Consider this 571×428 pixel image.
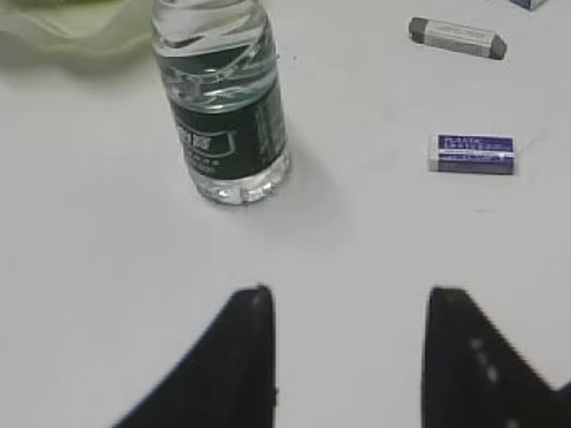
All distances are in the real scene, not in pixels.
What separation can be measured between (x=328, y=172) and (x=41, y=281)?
162 millimetres

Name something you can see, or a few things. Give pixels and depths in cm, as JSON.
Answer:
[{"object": "bottle", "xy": [221, 80], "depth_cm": 36.0}]

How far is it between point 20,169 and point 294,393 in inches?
8.57

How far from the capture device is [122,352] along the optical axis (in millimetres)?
397

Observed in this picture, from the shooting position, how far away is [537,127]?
458mm

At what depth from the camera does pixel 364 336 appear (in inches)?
15.29

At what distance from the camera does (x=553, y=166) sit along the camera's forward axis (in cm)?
43.9

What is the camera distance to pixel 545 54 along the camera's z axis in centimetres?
49.4

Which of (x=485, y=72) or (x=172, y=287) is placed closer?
(x=172, y=287)

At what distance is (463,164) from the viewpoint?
0.439 metres

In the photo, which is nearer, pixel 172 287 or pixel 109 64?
pixel 172 287

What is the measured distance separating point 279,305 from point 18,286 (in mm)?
137

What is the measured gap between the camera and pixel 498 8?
525mm

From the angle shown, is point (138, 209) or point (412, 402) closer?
point (412, 402)

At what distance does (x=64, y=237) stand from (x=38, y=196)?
0.118 feet

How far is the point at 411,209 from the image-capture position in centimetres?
43.1

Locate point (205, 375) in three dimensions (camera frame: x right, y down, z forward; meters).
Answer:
(-0.009, 0.018, 0.093)

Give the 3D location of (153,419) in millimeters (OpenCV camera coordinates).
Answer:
(-13, 21, 85)
